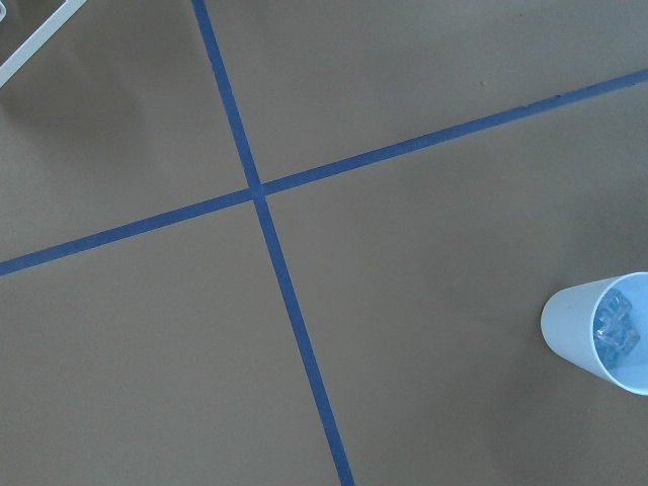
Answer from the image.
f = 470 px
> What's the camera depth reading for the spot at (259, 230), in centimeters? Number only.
37.4
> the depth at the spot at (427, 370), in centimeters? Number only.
37.2
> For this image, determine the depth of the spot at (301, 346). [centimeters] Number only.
36.8
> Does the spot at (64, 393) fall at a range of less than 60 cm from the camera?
yes
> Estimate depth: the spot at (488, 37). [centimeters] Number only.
39.8
